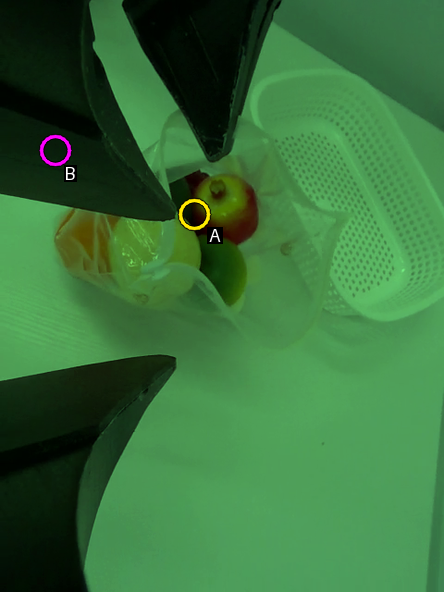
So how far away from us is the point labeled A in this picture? 34.1 centimetres
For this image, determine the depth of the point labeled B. 8.1 centimetres
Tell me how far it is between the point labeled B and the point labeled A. 26.5 centimetres
